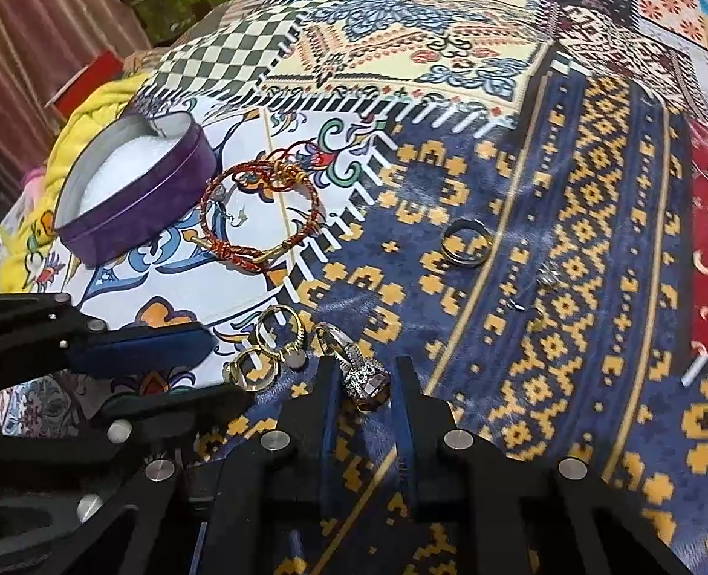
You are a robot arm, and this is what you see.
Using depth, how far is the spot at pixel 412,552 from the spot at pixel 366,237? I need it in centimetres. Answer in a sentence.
The spot at pixel 412,552 and the spot at pixel 366,237 are 12.2 centimetres apart.
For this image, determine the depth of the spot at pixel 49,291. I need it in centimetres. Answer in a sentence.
The spot at pixel 49,291 lies at roughly 17.3 centimetres from the camera.
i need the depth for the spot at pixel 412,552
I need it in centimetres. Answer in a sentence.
The spot at pixel 412,552 appears at a camera distance of 9.3 centimetres.
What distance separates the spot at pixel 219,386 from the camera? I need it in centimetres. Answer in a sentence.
From the lens, the spot at pixel 219,386 is about 12.1 centimetres away.
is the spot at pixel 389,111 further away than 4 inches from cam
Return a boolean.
true
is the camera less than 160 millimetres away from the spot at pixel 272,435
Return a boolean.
true
